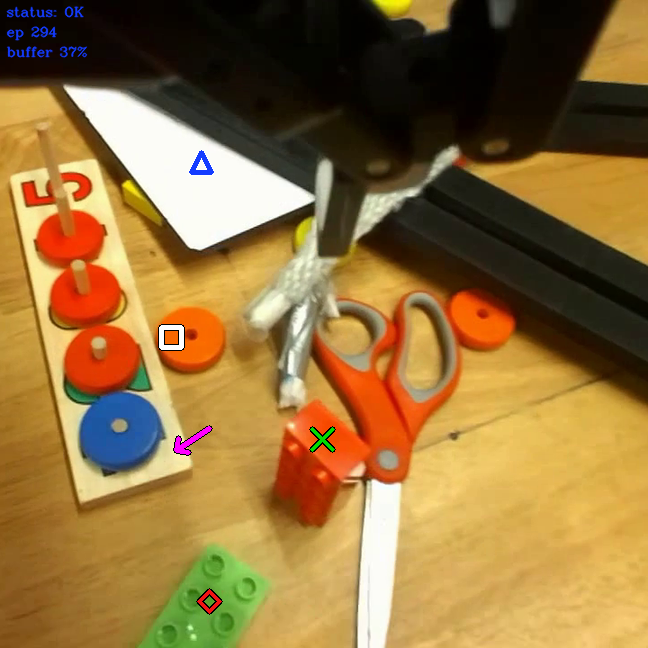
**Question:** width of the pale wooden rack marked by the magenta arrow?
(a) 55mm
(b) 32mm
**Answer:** (a) 55mm

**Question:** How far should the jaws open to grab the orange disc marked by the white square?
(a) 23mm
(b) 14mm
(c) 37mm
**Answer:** (c) 37mm

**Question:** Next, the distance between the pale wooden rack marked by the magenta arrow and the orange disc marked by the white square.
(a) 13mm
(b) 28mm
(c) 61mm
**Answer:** (c) 61mm

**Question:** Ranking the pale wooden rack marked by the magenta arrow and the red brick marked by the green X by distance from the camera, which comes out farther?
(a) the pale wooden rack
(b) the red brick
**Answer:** (a) the pale wooden rack

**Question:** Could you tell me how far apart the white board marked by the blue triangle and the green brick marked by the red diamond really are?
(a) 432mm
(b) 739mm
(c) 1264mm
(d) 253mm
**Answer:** (d) 253mm

